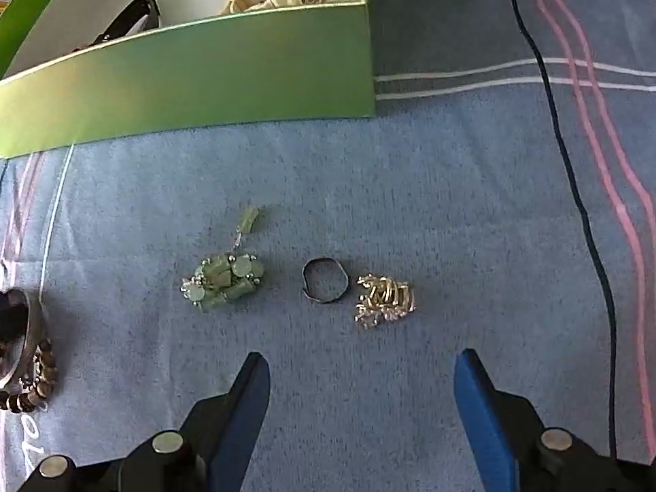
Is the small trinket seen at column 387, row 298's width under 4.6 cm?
yes
